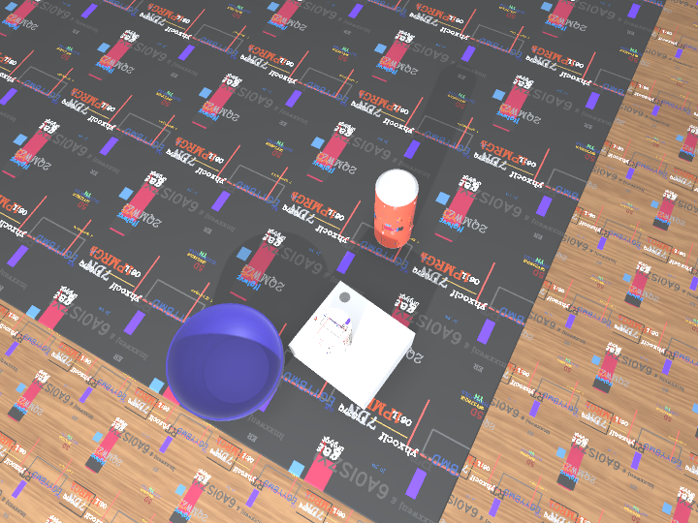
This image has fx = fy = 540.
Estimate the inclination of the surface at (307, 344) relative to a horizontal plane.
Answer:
0 degrees
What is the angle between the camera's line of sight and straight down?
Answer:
23 degrees
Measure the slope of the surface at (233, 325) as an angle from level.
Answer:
57 degrees
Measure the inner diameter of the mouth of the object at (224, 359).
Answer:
0.137 meters
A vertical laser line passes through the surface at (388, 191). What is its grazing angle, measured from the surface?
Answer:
90 degrees
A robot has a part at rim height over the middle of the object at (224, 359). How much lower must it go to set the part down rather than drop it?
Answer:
0.065 meters
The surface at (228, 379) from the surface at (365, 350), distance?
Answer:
0.188 meters
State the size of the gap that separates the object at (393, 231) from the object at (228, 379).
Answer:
0.193 meters
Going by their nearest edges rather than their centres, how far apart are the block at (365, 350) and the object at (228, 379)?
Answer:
0.006 meters
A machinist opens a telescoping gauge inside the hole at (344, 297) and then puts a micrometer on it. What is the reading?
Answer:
0.014 meters
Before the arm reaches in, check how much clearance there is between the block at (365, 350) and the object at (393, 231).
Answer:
0.093 meters
